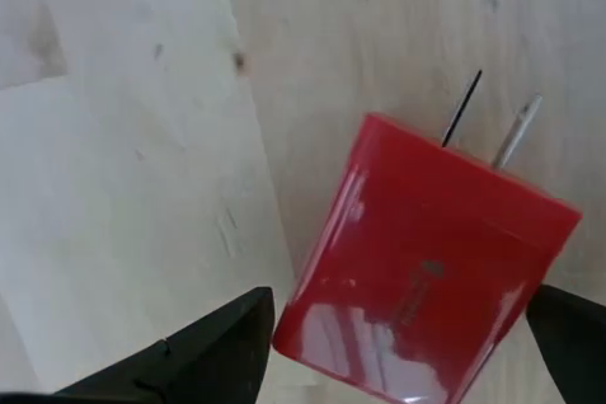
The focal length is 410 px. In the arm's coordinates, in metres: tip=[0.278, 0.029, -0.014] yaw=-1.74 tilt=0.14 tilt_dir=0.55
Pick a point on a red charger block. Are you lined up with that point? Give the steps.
Red charger block: at (445, 235)
Going straight down, the gripper lands at: (401, 299)
Offset right in the image ≈ 0.008 m
Offset up in the image ≈ 0.023 m
Image right, in the arm's axes = (cos(yaw), sin(yaw)) = (cos(-1.74), sin(-1.74)) = (-0.168, -0.986)
Image up, in the arm's axes = (-sin(yaw), cos(yaw)) = (0.986, -0.168)
Move = offset right · image right + offset up · image up = 0.008 · (-0.168, -0.986) + 0.023 · (0.986, -0.168) = (0.021, -0.012) m
New position = tip + move = (0.278, 0.029) + (0.021, -0.012) = (0.299, 0.017) m
Length of the move = √(0.021² + (-0.012)²) = 0.024 m
Lined up (within 0.02 m)? 0.024 ≥ 0.02, so no
